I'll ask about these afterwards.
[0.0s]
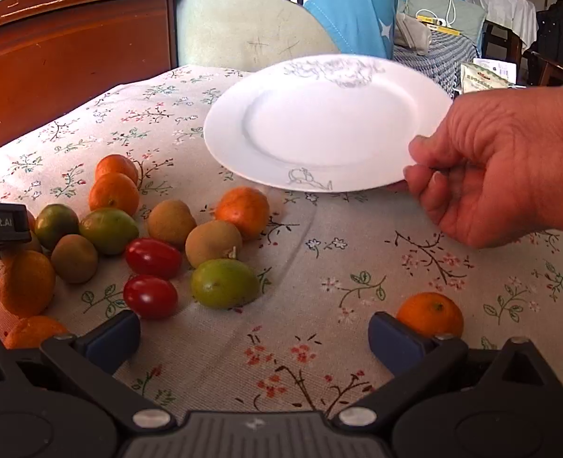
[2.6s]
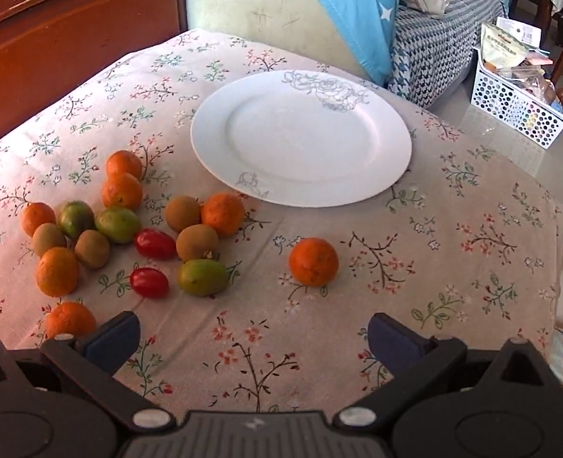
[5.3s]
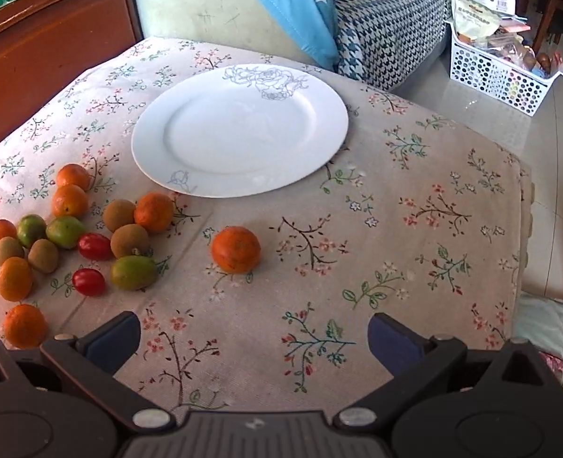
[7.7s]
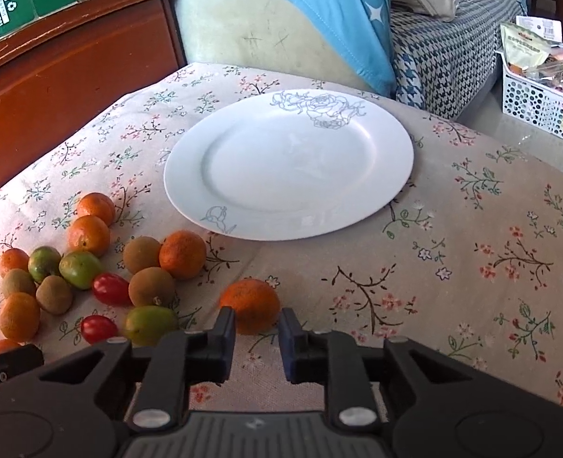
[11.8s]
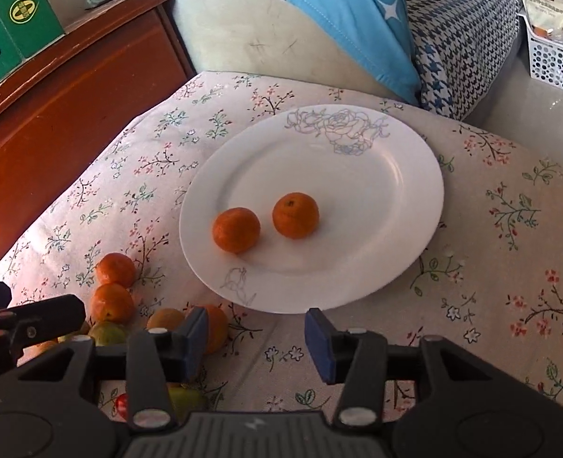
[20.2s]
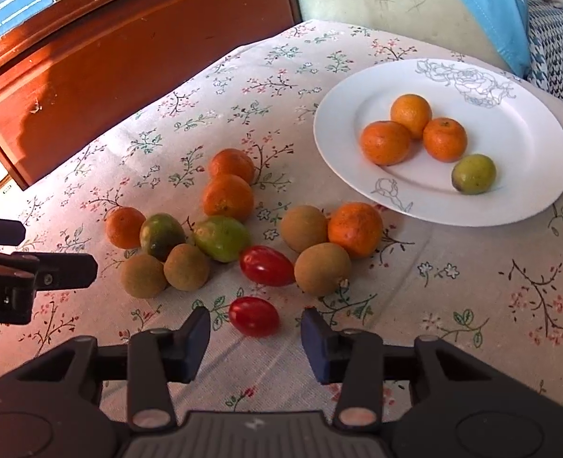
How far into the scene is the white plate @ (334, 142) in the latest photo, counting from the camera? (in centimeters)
Around 24.2 cm.

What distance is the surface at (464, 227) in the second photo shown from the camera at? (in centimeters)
Around 26.9 cm.

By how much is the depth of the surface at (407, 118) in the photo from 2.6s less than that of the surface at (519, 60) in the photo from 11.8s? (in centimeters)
55.2 cm.

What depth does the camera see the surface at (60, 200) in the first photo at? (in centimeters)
Around 22.5 cm.

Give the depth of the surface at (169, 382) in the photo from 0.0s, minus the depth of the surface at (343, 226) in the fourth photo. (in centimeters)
-8.5 cm.

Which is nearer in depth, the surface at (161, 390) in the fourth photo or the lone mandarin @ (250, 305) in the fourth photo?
The surface at (161, 390) in the fourth photo.

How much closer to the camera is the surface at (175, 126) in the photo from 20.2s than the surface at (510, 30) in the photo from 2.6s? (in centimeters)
64.7 cm.

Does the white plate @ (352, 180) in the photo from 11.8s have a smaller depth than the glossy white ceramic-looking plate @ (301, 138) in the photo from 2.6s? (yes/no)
Yes.

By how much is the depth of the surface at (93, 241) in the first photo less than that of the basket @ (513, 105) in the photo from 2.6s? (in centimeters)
77.8 cm.

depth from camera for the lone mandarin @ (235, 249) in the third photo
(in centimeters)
Around 21.8 cm.

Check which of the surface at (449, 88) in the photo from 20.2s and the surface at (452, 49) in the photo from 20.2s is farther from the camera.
The surface at (452, 49) in the photo from 20.2s.

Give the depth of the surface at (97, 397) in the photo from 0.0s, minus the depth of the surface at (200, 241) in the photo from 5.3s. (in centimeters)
-19.3 cm.

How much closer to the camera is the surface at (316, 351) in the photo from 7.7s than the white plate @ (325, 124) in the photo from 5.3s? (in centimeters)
21.3 cm.

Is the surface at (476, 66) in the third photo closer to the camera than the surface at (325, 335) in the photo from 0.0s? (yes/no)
No.

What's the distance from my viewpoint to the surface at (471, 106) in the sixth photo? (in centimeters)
Around 25.2 cm.

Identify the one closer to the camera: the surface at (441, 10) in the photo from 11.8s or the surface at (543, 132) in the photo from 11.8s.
The surface at (441, 10) in the photo from 11.8s.

